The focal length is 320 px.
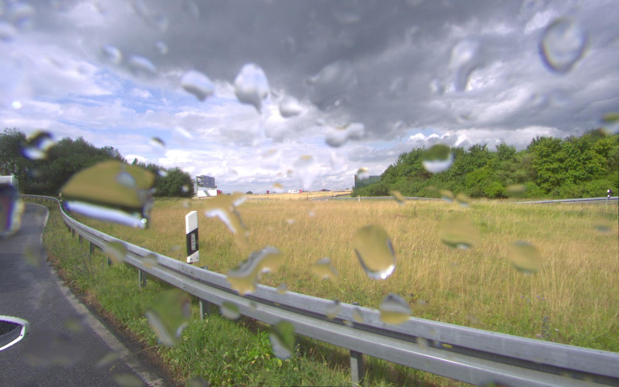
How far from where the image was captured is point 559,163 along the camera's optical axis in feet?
142

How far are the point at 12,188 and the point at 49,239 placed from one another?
694 inches

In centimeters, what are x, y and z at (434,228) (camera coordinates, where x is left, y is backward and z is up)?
(-672, -1712, -152)

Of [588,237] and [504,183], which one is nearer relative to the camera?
[588,237]

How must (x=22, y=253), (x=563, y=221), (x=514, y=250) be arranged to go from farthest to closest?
(x=563, y=221), (x=514, y=250), (x=22, y=253)

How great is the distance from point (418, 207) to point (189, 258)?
22.6m

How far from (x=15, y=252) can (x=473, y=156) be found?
65351 millimetres

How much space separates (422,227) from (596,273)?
973cm

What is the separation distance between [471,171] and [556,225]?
39.9 meters

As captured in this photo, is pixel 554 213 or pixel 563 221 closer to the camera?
pixel 563 221

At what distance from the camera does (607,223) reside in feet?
60.2

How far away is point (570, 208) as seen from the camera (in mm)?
25736

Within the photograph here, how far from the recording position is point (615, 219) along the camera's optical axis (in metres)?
20.2

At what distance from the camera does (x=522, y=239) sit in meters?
15.1

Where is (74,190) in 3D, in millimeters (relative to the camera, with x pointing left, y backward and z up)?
(42621, -57285, 1541)

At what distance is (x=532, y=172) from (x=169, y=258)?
53.9m

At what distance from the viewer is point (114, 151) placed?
6551 centimetres

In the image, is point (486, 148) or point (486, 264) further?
point (486, 148)

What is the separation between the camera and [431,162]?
62503mm

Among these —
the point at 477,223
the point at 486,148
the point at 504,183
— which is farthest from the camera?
the point at 486,148

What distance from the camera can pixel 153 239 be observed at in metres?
10.1

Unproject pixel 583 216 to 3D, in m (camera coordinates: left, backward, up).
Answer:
(-19.53, -22.58, -1.16)

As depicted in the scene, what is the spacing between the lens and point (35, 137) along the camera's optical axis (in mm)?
61209
